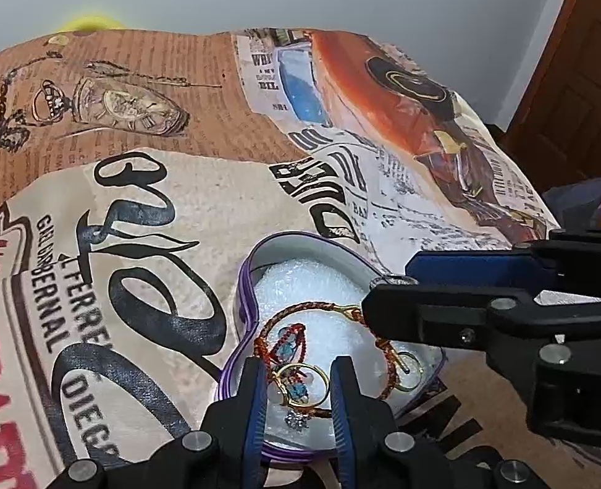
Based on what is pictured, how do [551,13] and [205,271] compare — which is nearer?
[205,271]

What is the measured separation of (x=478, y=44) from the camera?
1518 millimetres

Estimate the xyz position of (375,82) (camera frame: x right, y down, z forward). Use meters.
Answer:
(0.115, -0.252, 0.544)

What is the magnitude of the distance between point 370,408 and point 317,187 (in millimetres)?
188

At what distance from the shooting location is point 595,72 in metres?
1.297

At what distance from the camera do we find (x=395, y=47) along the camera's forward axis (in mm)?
645

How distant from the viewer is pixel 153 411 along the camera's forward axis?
0.141m

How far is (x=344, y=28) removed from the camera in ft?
4.116

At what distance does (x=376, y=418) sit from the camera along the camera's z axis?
85mm

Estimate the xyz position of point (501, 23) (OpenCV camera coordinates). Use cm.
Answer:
(98.5, -111.7, 145.3)

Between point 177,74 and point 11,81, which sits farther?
point 177,74

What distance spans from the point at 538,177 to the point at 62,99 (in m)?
2.134

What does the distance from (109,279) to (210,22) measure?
117.8cm

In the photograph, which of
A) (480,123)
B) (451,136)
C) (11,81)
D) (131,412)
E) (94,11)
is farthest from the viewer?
(94,11)

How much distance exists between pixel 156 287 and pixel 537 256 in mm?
167

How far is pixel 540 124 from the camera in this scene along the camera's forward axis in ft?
5.549

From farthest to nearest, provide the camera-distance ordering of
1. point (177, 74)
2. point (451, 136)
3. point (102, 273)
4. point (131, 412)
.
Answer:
point (451, 136), point (177, 74), point (102, 273), point (131, 412)

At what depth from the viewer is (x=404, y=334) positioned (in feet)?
0.380

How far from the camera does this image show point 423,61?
1.502 m

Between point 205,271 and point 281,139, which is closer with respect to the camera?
point 205,271

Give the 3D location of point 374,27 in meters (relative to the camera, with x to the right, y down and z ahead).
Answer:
(0.286, -0.854, 1.296)

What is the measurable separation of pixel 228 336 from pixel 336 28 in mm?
1376

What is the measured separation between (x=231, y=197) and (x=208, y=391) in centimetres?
13.7
